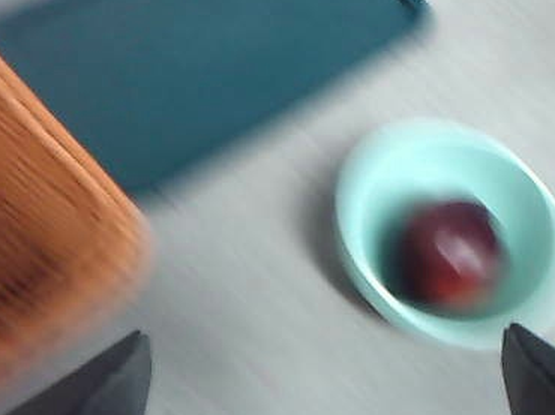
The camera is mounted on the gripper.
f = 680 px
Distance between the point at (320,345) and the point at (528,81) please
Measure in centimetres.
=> 25.4
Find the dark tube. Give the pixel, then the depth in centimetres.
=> not in this picture
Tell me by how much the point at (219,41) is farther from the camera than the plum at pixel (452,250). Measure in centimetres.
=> 10.4
